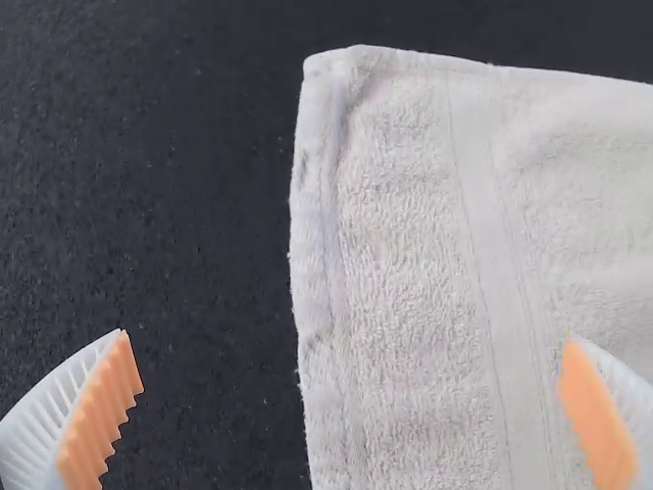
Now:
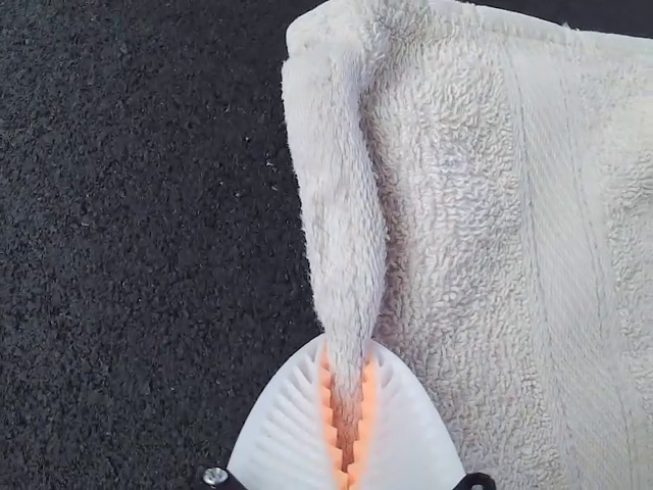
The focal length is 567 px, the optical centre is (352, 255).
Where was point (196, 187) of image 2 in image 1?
[237, 150]
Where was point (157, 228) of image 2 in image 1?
[213, 169]
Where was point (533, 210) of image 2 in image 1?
[433, 172]
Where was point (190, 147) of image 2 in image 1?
[235, 129]
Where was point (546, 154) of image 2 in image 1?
[447, 142]
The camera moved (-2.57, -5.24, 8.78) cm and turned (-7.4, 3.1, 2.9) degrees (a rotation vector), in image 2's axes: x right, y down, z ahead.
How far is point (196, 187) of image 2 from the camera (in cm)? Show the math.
Same point in image 1: (237, 150)
Lens distortion: small
With the camera's turn undone = (237, 150) rotated by (7.4, -3.1, -2.9) degrees = (193, 77)
Disparity in y = 77 - 187 = -110 px
Pixels from centre = 77 - 255 = -178 px
Depth = (focal length * move down - pixels from centre * move ahead) / disparity = (567 * (-5.24) - (-178) * 8.78) / (-110) = (-2971.08 - (-1562.84)) / (-110) = -1408.24 / (-110) = 12.8 cm
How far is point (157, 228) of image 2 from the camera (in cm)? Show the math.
Same point in image 1: (213, 169)
Lens distortion: too large to triangulate
Estimated depth ~ 12.0 cm
